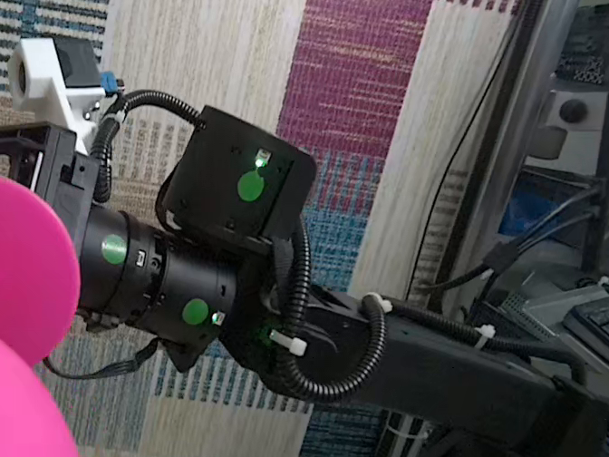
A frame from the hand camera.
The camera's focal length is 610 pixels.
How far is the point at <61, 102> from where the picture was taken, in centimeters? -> roughly 31.7 centimeters
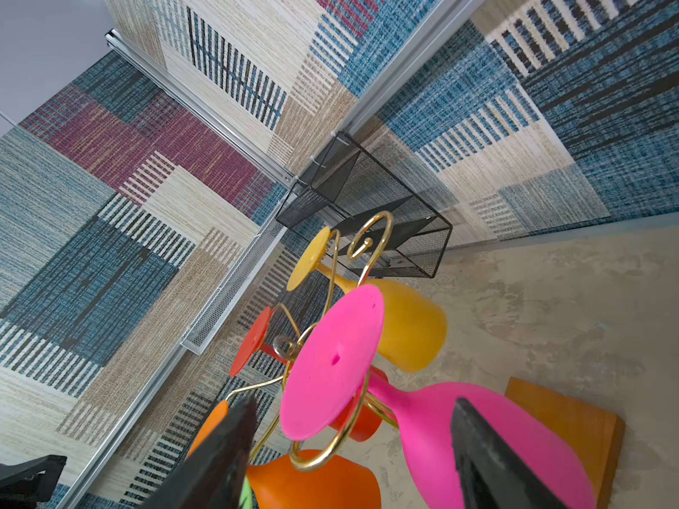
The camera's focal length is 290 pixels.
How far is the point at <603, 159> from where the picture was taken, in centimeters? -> roughly 37.3 centimeters
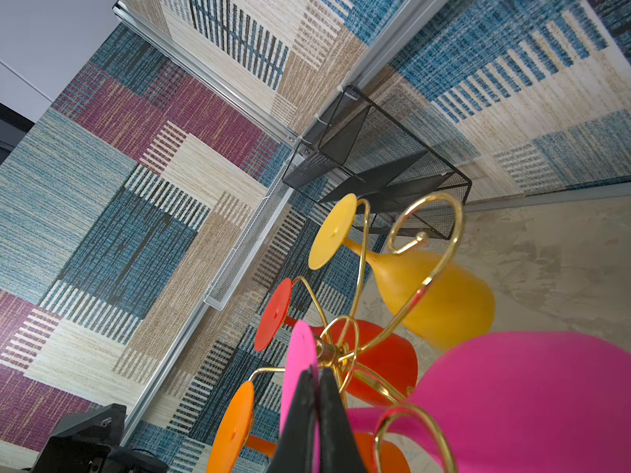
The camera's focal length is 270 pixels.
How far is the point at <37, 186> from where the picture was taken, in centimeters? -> roughly 63.4 centimeters
